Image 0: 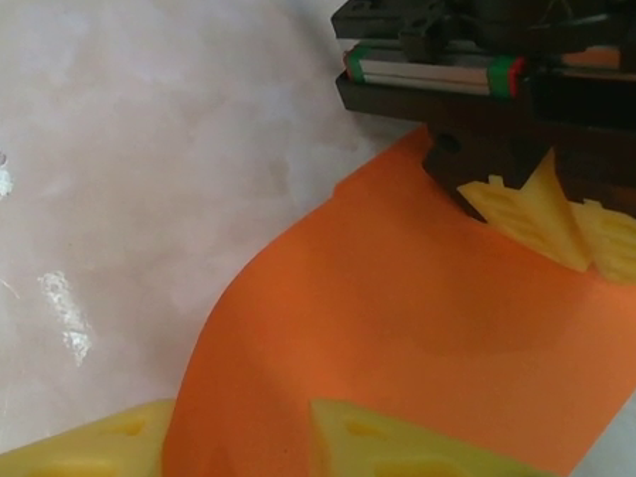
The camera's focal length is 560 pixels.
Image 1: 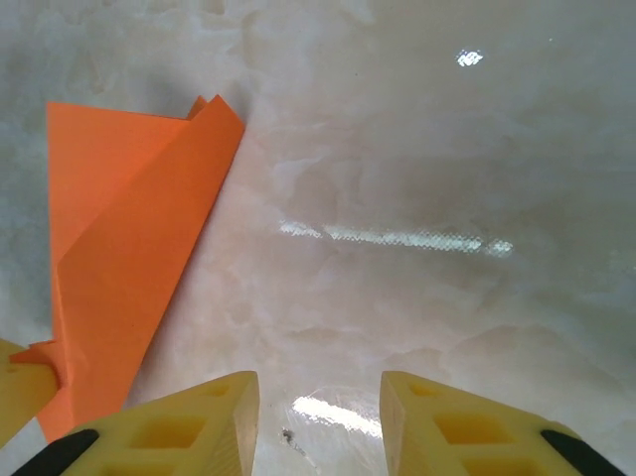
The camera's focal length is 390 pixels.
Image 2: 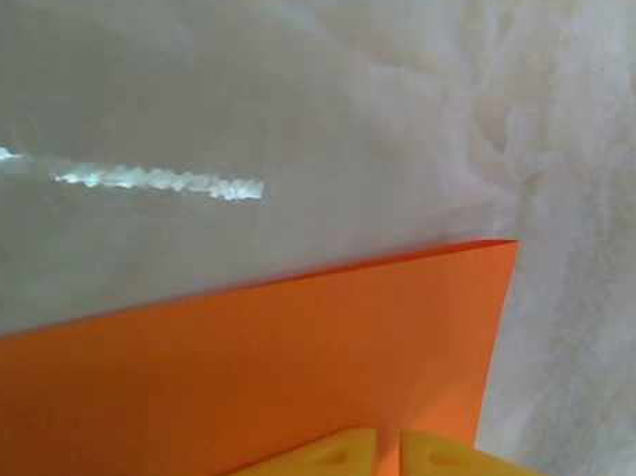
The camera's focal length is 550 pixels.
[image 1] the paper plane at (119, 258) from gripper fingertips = 104 mm.
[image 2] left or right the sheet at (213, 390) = Left.
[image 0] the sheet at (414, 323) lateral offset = 45 mm right.
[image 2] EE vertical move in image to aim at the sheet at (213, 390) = Up.
